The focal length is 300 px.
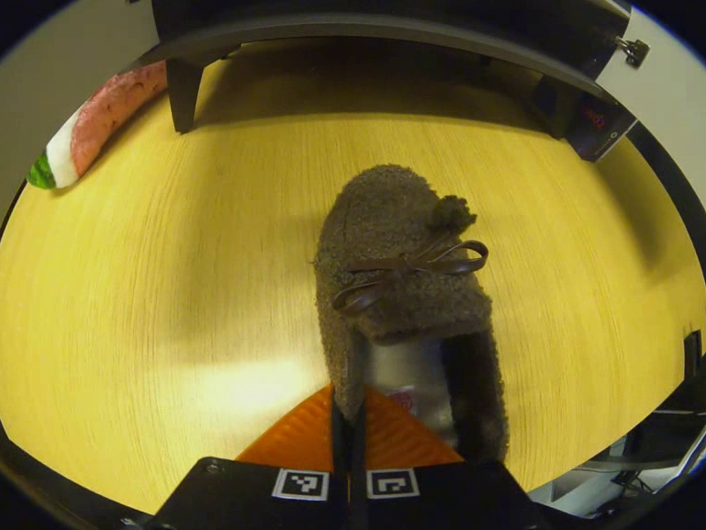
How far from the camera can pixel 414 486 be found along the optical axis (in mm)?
60

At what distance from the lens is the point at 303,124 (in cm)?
26.2

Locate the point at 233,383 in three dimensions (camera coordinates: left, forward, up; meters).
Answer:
(0.075, 0.159, -0.084)

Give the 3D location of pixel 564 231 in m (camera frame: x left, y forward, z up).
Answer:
(-0.211, 0.237, 0.040)

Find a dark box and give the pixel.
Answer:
(590, 125)

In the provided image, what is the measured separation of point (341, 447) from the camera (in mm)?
90

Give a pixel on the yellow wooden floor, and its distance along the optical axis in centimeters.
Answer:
[147, 304], 17.7 centimeters

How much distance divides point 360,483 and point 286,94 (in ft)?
1.265

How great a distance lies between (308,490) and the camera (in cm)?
5.9

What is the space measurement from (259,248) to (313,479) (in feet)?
0.563

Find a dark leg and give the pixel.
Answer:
[183, 95]

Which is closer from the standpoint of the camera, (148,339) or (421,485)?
(421,485)

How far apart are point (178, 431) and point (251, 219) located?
0.603ft

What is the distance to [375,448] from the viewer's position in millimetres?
88

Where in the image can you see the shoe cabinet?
[385, 24]

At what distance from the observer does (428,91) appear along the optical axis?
31.1 centimetres

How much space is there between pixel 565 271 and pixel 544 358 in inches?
3.75

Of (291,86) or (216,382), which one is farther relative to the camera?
(291,86)

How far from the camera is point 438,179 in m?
0.241

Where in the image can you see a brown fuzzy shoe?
[402, 284]

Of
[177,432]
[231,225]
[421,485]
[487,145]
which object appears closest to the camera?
[421,485]

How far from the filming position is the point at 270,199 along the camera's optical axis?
0.727 feet
